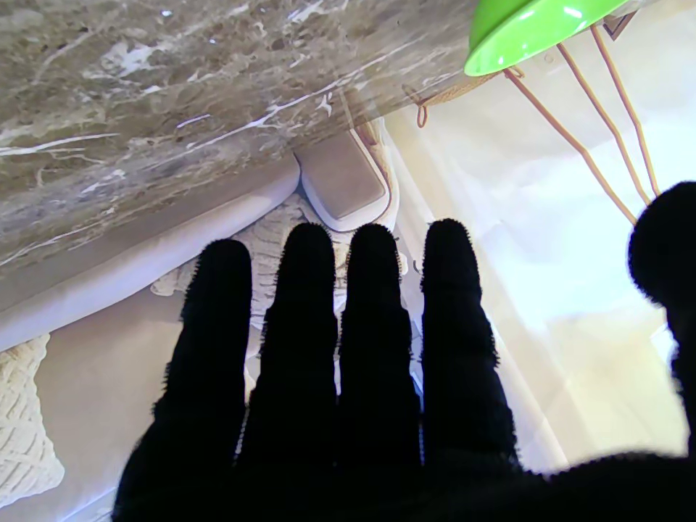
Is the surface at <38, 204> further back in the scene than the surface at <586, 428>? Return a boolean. False
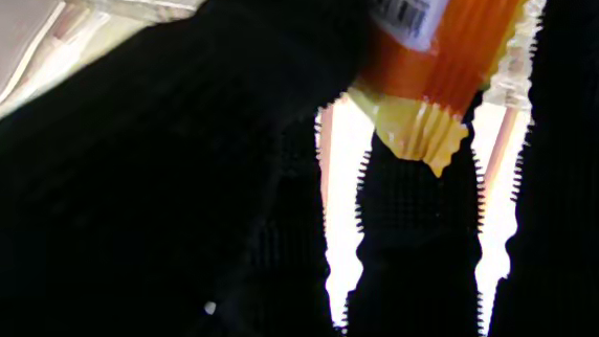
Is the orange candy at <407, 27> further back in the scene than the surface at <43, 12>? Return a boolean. False
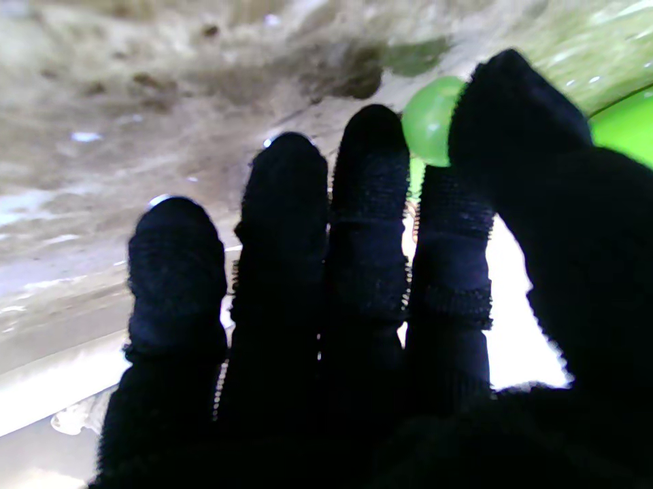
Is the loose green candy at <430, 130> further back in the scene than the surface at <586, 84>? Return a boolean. False
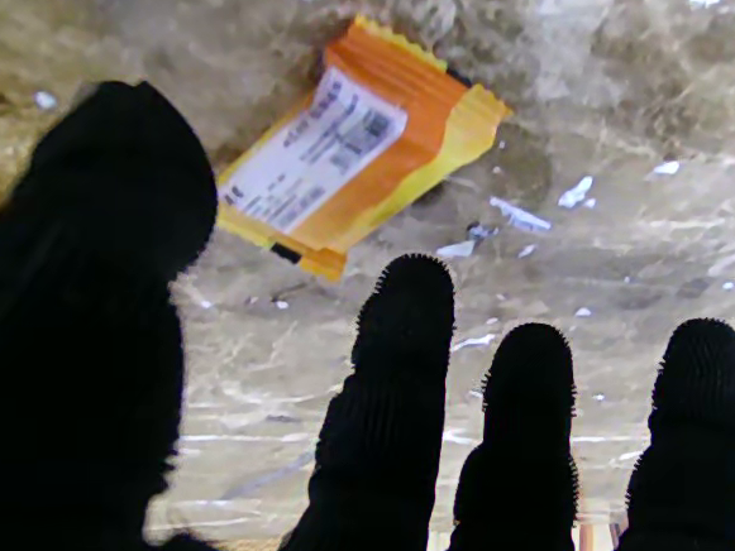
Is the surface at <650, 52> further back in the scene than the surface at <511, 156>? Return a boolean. False
